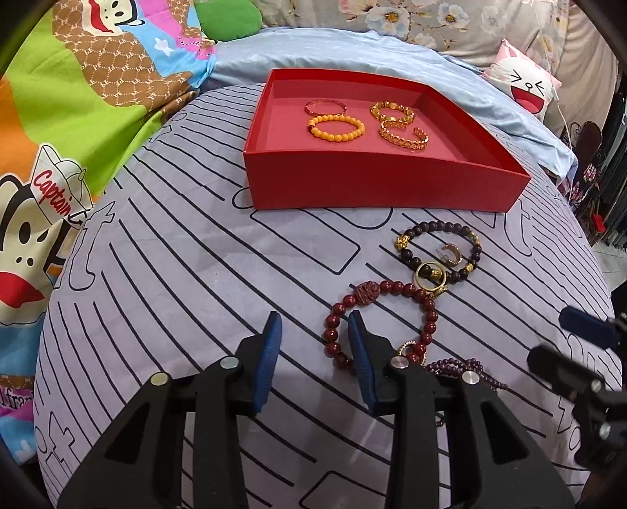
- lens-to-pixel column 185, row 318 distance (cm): 12.2
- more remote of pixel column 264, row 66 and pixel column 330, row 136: pixel column 264, row 66
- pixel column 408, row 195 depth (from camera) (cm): 16.3
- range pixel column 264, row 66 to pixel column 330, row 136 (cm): 33.1
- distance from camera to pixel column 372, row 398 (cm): 6.4
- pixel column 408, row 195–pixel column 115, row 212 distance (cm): 25.1
